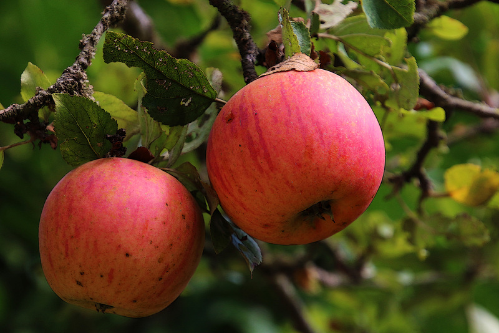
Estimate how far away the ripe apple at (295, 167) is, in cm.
83.3
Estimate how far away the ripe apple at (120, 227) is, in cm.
83.6
